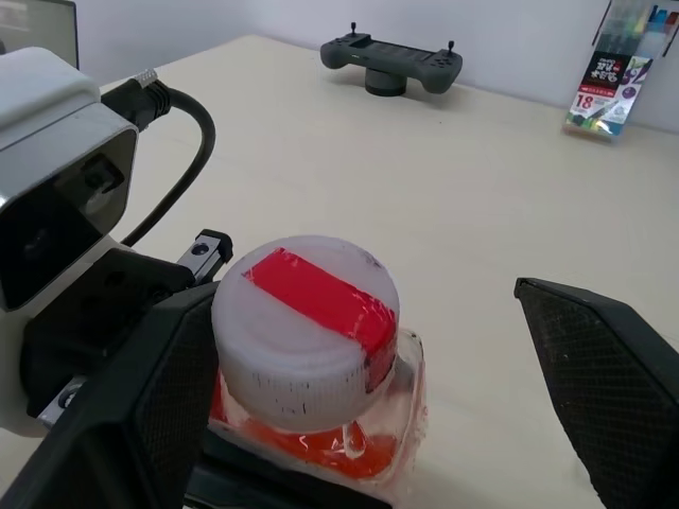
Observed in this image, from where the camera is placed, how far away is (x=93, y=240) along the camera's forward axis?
0.116 m

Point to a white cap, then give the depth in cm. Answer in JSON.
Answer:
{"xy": [309, 317], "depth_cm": 8.3}

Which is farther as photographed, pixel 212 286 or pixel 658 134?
pixel 658 134

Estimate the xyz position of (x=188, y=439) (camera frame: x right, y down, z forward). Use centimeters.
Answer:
(-2.5, 3.2, 7.2)

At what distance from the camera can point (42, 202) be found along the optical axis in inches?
3.35

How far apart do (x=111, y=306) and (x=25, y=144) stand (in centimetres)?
5.0

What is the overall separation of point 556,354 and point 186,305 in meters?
0.074

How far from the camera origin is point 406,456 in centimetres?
10.6

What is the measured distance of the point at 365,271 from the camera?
93mm

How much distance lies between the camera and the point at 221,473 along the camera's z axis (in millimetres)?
107

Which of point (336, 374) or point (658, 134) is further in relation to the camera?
point (658, 134)

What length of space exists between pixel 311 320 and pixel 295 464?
0.043 meters

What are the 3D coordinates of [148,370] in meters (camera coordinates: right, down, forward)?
(-0.028, 0.017, 0.063)

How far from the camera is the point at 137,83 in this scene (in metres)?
0.119

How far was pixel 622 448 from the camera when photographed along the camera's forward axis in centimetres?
6.4

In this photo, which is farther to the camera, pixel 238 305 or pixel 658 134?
pixel 658 134

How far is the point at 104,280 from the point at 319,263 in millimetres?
70

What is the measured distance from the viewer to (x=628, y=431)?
63mm
